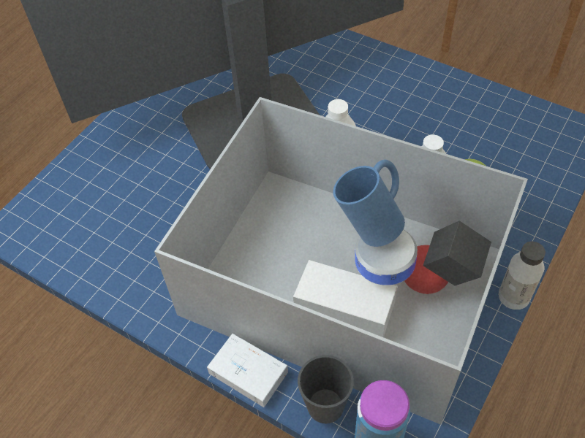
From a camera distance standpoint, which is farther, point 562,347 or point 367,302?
point 562,347

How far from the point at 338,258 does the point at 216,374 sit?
25.8 cm

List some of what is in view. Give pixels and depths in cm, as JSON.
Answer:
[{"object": "cup", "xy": [325, 387], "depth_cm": 95.4}, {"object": "box", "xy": [346, 297], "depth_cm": 98.5}, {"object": "can", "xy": [387, 260], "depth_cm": 96.0}, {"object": "jar", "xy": [382, 411], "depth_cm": 79.8}]

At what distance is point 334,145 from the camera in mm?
1061

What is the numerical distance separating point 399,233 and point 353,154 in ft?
0.538

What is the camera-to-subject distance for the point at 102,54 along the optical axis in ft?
3.321

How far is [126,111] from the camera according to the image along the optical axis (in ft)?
4.226

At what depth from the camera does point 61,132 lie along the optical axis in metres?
2.368

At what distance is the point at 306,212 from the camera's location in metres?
1.135

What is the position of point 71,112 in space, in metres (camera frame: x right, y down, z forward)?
(-0.332, -0.161, 1.064)

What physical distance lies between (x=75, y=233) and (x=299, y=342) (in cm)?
43.5

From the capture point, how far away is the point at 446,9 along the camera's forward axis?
266.7 centimetres

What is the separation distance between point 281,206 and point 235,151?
0.153m

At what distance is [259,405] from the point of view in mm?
952

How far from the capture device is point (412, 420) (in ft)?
3.060

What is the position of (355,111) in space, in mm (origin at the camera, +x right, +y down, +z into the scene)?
(112, -192, 1266)

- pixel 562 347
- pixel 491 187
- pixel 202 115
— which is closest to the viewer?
pixel 491 187

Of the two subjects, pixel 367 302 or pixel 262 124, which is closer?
pixel 367 302
